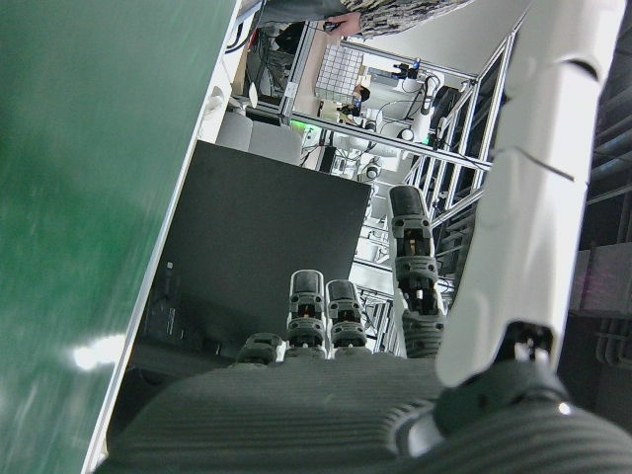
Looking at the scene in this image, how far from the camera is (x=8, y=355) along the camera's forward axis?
13.7 centimetres

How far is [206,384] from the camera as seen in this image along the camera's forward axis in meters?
0.087

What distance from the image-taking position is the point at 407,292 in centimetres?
17.9

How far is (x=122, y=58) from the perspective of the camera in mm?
157

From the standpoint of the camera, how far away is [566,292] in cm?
6.9

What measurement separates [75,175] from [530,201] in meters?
0.135

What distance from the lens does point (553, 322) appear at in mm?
67

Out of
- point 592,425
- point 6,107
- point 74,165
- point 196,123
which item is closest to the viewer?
point 592,425

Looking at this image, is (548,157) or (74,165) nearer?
(548,157)

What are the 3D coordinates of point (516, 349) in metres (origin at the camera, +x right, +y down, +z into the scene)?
(0.029, 0.016, 0.067)

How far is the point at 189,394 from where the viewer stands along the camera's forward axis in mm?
83

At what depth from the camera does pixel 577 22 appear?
0.233ft

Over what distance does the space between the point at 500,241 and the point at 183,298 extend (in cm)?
56.4

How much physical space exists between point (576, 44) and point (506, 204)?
1.08 inches

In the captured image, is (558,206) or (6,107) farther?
(6,107)

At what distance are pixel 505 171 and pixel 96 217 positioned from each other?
0.146 metres

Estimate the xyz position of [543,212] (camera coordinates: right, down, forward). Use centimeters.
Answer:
(3.4, -0.4, 6.8)

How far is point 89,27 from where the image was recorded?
135 mm

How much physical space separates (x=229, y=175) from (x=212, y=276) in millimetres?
131

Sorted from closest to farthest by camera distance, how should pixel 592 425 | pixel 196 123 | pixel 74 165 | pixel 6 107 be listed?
pixel 592 425 → pixel 6 107 → pixel 74 165 → pixel 196 123

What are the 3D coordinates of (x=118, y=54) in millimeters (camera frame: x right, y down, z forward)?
(-67, -62, 154)

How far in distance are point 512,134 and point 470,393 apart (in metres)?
0.041

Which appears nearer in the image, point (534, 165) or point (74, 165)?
point (534, 165)
